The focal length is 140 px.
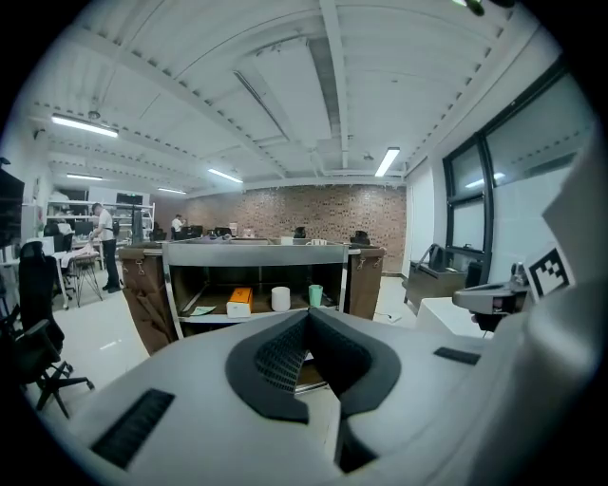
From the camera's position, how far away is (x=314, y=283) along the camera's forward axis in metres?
0.977

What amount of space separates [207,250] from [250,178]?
168.57 inches

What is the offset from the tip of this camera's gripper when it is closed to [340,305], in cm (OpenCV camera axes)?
(16.0, 25.1, 53.7)

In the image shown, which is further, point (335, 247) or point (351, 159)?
point (351, 159)

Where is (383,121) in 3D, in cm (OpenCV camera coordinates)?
(121.5, -188.9, 168.9)

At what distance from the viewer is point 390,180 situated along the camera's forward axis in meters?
3.324

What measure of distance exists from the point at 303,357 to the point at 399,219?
426.2cm

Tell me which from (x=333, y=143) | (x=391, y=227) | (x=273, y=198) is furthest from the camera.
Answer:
(x=273, y=198)

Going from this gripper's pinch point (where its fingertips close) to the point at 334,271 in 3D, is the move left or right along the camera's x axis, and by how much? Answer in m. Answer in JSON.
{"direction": "right", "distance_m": 0.139}

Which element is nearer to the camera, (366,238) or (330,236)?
(366,238)

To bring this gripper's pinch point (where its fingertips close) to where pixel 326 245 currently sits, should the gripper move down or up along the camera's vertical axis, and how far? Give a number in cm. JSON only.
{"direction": "up", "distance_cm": 4.0}

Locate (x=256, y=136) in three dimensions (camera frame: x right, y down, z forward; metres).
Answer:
(-0.892, -1.948, 2.204)

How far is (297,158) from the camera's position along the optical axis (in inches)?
122.12

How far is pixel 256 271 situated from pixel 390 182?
157.44 inches

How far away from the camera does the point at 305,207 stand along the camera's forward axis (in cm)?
394.7

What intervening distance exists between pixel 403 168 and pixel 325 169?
2.010 meters

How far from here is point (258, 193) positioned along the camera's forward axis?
417.7cm

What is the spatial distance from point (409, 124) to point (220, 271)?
3.135m

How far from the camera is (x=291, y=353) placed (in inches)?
3.20

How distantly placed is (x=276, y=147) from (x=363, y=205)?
8.453 ft

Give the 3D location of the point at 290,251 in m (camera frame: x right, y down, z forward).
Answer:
(-0.059, 0.034, 0.541)

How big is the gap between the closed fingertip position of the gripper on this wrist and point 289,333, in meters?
0.035

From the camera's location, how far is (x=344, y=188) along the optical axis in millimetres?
3737

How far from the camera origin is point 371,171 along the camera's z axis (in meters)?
3.108

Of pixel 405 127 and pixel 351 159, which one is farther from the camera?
pixel 351 159

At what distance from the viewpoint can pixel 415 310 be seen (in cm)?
174.7

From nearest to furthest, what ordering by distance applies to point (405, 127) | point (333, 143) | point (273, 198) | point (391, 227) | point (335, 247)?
1. point (335, 247)
2. point (405, 127)
3. point (333, 143)
4. point (391, 227)
5. point (273, 198)
